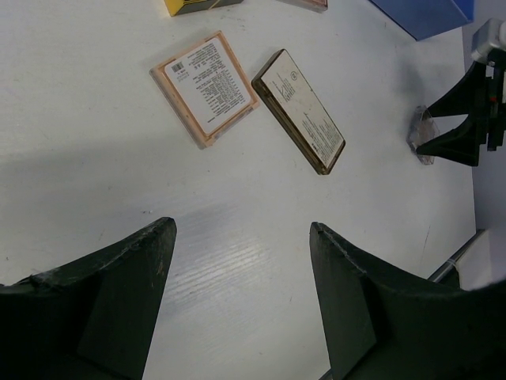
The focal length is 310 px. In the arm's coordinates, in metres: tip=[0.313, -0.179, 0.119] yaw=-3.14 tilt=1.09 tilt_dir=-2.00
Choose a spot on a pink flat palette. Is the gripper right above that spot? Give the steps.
Pink flat palette: at (205, 87)
Going straight down, the gripper lands at: (157, 219)
Offset right in the picture ≈ 0.030 m
Offset up in the picture ≈ 0.104 m
Picture right, in the arm's axes = (cos(yaw), sin(yaw)) = (cos(-3.14), sin(-3.14)) = (-1.000, -0.002)
Picture up, in the arm's axes = (-sin(yaw), cos(yaw)) = (0.002, -1.000)
Move = offset right × picture right + offset up × picture up = 0.030 × (-1.000, -0.002) + 0.104 × (0.002, -1.000) = (-0.030, -0.104) m
Goal = tip + move = (0.313, -0.179) + (-0.030, -0.104) = (0.283, -0.283) m
Length of the move = √((-0.030)² + (-0.104)²) = 0.108 m
Lined up (within 0.02 m)? 0.108 ≥ 0.02, so no
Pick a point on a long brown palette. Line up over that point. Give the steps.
Long brown palette: at (299, 111)
Going straight down, the gripper lands at: (157, 219)
Offset right in the picture ≈ 0.135 m
Offset up in the picture ≈ 0.106 m
Picture right, in the arm's axes = (cos(yaw), sin(yaw)) = (cos(-3.14), sin(-3.14)) = (-1.000, -0.002)
Picture up, in the arm's axes = (-sin(yaw), cos(yaw)) = (0.002, -1.000)
Move = offset right × picture right + offset up × picture up = 0.135 × (-1.000, -0.002) + 0.106 × (0.002, -1.000) = (-0.135, -0.106) m
Goal = tip + move = (0.313, -0.179) + (-0.135, -0.106) = (0.178, -0.285) m
Length of the move = √((-0.135)² + (-0.106)²) = 0.172 m
Lined up before the move (within 0.02 m)? 0.172 ≥ 0.02, so no
